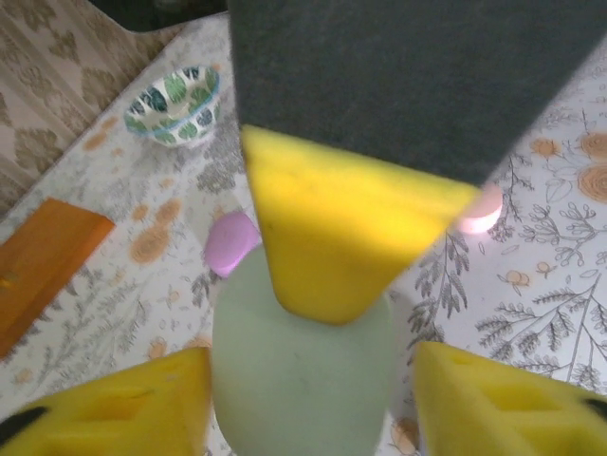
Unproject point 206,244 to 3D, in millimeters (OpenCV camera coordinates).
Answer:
(-87, 14, 319)

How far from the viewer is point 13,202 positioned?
51.0 centimetres

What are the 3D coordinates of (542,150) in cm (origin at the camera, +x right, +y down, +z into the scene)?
(19.6, -6.5, 30.5)

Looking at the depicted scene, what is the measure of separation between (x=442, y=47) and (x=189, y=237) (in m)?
0.349

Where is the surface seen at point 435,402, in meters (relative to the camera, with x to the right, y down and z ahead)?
(0.026, 0.035, 0.073)

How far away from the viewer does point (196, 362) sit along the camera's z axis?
0.081 metres

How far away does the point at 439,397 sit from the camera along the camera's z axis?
0.072 m

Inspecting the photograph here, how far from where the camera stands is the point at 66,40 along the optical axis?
0.543m

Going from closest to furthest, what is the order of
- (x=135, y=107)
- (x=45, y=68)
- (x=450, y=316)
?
(x=450, y=316), (x=135, y=107), (x=45, y=68)

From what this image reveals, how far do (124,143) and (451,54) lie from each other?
55.0 cm

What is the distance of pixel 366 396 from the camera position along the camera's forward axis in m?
0.071

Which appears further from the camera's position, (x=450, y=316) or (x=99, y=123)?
(x=99, y=123)

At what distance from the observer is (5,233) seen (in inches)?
18.30

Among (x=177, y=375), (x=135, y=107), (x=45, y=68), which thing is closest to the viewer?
(x=177, y=375)

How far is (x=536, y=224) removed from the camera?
0.268 meters

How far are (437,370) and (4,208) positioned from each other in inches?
24.28

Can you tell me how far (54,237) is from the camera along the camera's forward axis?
0.401m

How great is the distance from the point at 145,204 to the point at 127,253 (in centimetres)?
6.5

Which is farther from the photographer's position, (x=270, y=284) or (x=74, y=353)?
(x=74, y=353)

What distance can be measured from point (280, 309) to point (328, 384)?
0.68 inches

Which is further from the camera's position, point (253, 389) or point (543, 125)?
point (543, 125)

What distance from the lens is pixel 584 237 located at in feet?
0.828

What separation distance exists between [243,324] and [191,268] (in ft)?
0.915
